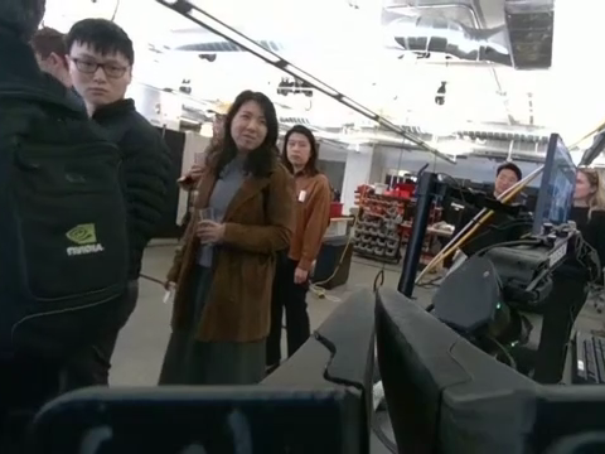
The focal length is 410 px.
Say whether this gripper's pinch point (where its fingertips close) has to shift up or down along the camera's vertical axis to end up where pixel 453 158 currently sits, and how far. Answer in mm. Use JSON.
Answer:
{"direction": "up", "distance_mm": 827}

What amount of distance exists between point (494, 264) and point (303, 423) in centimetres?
41.3

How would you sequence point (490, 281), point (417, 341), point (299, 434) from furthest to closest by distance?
point (490, 281) > point (417, 341) > point (299, 434)

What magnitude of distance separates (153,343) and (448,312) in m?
2.492

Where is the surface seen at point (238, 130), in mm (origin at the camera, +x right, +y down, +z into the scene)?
(-194, -298, 1287)

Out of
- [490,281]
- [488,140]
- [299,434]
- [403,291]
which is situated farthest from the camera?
[488,140]

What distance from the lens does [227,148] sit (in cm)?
131.1

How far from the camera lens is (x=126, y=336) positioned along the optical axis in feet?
8.703

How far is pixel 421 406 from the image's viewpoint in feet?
0.212

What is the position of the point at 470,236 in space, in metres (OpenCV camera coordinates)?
(0.572, 0.032, 1.339)

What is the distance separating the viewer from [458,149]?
4615mm

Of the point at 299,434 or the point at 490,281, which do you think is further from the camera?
the point at 490,281

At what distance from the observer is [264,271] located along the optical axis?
4.271 ft

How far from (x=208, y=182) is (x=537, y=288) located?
1077mm

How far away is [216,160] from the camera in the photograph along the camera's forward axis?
131.9cm

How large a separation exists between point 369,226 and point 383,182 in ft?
2.115

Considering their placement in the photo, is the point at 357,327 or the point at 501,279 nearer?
the point at 357,327

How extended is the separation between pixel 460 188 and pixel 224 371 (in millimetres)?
924

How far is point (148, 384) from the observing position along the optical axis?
2.158 metres

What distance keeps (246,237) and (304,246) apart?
72.3cm

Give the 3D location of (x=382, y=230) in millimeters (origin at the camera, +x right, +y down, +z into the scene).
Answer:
(912, 36, 4567)

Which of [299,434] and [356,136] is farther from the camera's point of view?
[356,136]

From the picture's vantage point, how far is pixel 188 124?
4814 millimetres

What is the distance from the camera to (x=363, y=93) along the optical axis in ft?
15.805

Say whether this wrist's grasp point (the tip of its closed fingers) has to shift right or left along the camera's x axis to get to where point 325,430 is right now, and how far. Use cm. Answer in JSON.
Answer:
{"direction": "left", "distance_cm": 1.8}

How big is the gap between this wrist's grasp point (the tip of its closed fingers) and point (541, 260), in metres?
0.385

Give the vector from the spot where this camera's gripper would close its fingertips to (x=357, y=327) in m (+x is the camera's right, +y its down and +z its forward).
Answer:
(-0.009, -0.001, -0.030)
